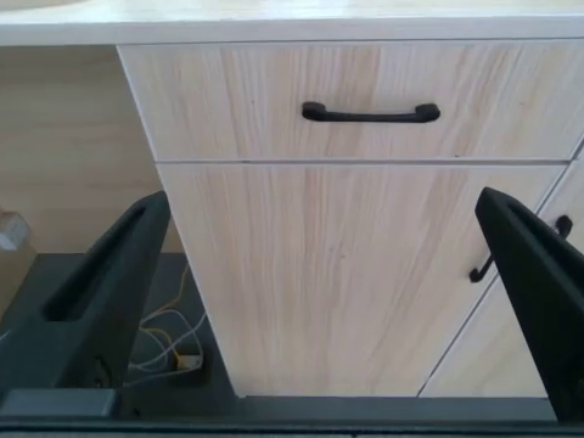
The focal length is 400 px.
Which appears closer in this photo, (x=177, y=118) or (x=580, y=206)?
(x=177, y=118)

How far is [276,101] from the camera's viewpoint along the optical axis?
1.167 ft

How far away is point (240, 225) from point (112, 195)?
89.2 cm

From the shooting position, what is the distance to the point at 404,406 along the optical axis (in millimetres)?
1060

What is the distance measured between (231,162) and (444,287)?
432mm

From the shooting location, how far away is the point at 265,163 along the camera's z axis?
1.372 ft

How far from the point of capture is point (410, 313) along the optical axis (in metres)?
0.737

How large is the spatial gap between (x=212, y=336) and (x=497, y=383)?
81.9cm

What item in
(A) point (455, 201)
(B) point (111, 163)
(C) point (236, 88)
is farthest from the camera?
(B) point (111, 163)

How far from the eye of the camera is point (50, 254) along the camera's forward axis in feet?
4.444

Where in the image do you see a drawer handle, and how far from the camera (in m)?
[371,113], 0.366 m

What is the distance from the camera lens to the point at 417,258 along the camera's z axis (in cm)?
57.7

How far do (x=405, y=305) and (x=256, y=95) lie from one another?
507mm

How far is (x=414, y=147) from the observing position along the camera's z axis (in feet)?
1.319

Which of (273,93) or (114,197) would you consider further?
(114,197)

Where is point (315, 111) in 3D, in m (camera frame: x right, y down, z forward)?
(0.021, -0.096, 0.355)

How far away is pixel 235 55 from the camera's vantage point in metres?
0.319

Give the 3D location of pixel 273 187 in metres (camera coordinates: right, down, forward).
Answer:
(-0.022, -0.035, 0.451)
